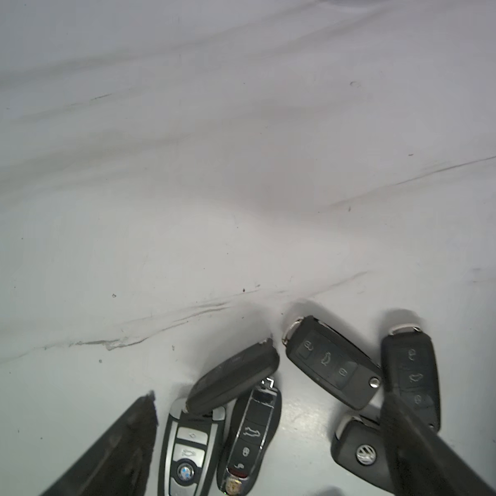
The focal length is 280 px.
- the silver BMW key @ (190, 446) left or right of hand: left
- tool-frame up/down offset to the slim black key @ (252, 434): 10 centimeters down
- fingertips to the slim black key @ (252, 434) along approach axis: 5 centimeters
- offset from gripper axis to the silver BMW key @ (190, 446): 4 centimeters left and 11 centimeters down
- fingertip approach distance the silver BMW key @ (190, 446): 5 centimeters
